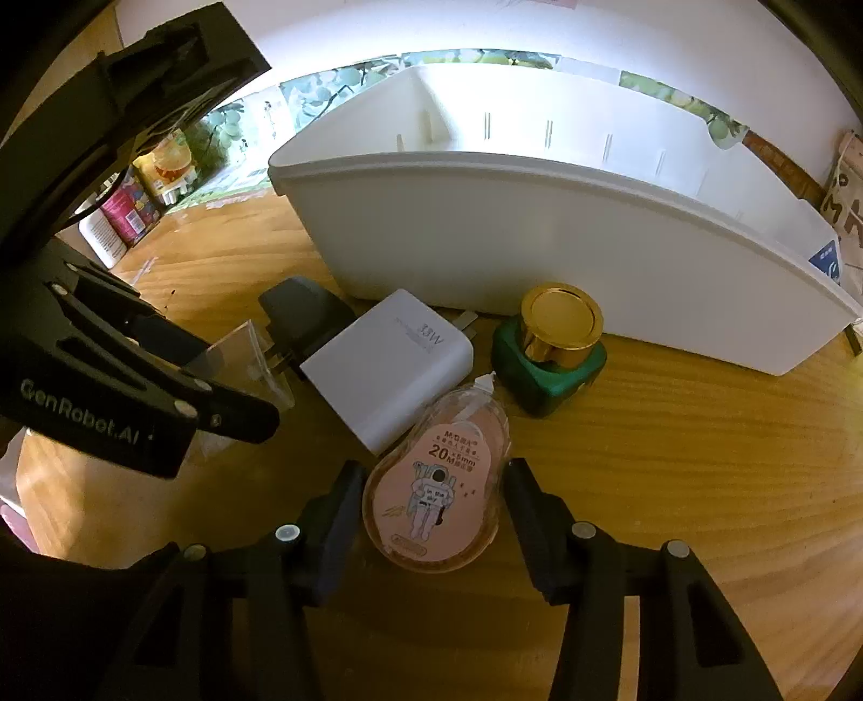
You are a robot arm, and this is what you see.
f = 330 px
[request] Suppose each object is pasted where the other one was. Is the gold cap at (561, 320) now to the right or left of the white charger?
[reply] left
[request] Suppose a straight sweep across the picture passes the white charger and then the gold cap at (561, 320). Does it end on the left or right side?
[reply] right
